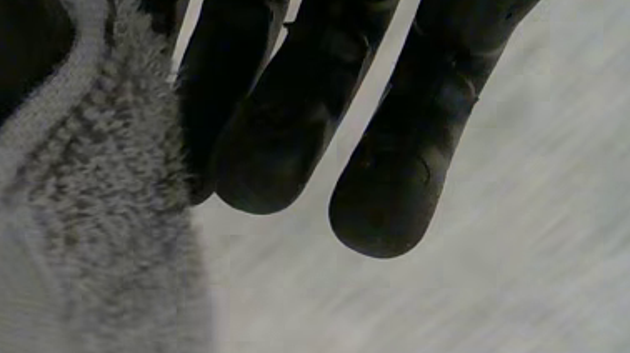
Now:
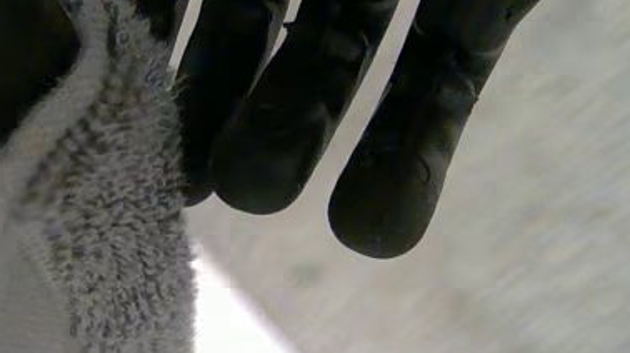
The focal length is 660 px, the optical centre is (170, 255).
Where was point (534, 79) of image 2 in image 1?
[476, 181]
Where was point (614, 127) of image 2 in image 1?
[554, 230]
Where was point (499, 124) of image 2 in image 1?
[444, 224]
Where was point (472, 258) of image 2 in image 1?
out of view
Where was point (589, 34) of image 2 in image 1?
[525, 139]
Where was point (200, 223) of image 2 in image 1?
hidden
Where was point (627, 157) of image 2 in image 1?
[569, 259]
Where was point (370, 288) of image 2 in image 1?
out of view
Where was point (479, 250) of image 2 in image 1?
[430, 350]
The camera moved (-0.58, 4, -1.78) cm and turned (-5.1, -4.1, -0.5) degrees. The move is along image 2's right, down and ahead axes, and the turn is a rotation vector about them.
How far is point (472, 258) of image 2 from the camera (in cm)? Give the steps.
In image 1: out of view, so can't triangulate
Estimated depth ≈ 58.7 cm
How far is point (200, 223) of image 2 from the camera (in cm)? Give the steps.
In image 1: hidden, so can't triangulate
Estimated depth ≈ 71.6 cm
